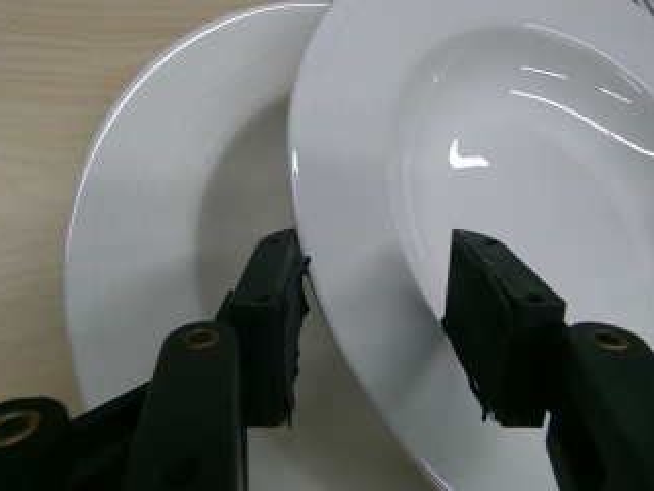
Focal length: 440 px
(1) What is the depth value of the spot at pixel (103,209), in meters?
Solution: 0.111m
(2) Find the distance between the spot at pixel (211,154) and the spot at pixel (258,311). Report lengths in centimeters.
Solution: 7.5cm
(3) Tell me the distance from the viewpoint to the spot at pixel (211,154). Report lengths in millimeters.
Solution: 134mm
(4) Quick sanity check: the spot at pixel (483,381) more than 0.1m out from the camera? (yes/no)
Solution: No
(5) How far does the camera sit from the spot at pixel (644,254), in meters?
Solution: 0.179m
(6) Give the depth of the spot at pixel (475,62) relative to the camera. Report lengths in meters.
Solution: 0.153m
